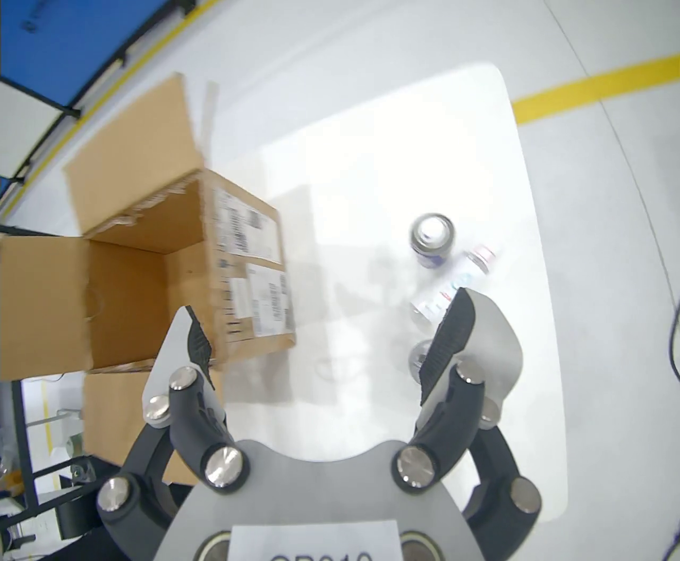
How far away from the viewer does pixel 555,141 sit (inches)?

30

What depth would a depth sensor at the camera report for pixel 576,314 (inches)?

27

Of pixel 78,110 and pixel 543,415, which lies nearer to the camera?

pixel 543,415

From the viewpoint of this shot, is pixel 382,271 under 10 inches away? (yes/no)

no

